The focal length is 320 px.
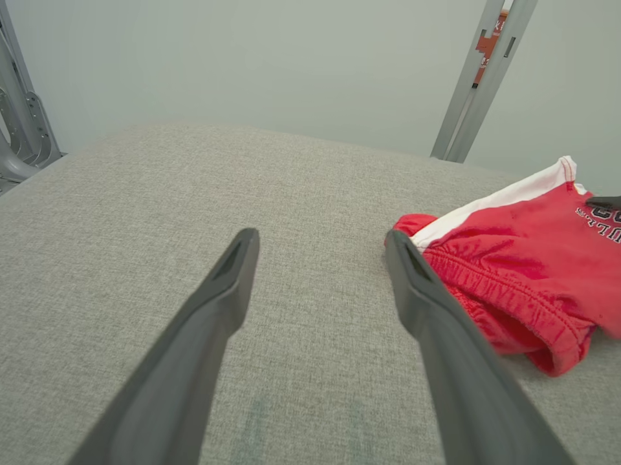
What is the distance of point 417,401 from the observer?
0.169 meters

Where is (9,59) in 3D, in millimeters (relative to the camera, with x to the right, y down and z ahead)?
(-701, -404, 685)

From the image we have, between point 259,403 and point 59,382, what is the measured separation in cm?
10.3

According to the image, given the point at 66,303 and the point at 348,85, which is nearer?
the point at 66,303

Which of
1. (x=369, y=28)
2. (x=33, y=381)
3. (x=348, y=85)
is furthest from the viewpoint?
(x=348, y=85)

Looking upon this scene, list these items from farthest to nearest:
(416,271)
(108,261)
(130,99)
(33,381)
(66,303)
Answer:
1. (130,99)
2. (108,261)
3. (66,303)
4. (33,381)
5. (416,271)

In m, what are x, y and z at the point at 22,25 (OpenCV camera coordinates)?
(-0.642, -0.462, 0.652)

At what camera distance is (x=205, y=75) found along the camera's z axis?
673 millimetres

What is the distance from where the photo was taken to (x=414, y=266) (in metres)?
0.091

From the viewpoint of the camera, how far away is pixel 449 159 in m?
0.714

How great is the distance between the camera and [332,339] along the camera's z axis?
0.620 ft

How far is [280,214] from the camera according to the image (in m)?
0.269

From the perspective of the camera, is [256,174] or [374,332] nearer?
[374,332]

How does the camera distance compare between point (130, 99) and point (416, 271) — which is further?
point (130, 99)

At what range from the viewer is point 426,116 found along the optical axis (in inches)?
26.16

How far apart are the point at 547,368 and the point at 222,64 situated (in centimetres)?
72.4

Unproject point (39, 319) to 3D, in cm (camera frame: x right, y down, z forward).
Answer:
(-16.0, 5.1, 18.2)

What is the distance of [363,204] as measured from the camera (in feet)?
0.956

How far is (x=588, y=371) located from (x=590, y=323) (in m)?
0.054

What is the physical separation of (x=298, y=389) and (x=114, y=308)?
0.121m

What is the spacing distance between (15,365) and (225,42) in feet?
2.148

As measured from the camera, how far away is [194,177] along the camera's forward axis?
11.95 inches

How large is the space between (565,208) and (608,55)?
0.493 meters
